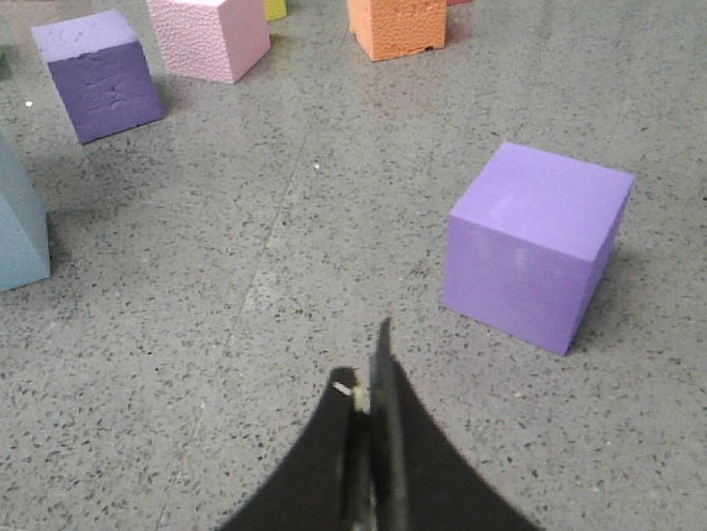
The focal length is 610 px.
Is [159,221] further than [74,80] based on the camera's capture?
No

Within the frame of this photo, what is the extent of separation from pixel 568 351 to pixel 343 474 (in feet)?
0.70

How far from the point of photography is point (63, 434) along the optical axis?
0.26 metres

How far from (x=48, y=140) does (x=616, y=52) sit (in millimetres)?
416

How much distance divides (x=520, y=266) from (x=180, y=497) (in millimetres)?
160

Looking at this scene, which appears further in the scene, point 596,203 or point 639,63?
point 639,63

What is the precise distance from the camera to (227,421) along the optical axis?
257mm

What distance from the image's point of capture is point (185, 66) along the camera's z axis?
0.46m

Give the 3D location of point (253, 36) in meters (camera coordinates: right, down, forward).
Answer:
(-0.077, -0.176, 0.464)

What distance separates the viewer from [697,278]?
0.30 m

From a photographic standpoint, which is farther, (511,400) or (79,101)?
(79,101)

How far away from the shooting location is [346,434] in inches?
3.49

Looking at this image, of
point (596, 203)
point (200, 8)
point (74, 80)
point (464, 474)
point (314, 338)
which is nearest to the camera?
point (464, 474)

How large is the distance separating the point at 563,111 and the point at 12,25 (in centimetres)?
49.0

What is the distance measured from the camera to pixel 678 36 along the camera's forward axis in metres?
0.47

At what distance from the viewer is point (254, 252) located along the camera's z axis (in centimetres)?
32.7

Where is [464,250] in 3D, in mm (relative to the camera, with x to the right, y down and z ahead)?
(47, -7, 259)

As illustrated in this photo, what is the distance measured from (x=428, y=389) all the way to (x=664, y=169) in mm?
208

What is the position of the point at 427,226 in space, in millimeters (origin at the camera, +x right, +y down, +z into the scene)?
(41, -21, 334)

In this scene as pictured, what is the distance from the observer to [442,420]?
0.25 m

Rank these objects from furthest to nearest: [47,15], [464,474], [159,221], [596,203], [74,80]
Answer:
[47,15], [74,80], [159,221], [596,203], [464,474]

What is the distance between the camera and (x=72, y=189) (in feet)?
1.24

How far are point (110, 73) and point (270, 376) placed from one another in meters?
0.24
